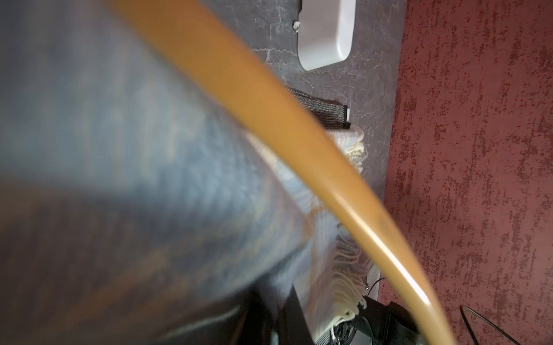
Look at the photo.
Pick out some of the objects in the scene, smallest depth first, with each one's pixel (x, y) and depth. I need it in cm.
white plastic box: [325, 34], 17.3 cm
dark gray woven cloth: [331, 115], 24.8 cm

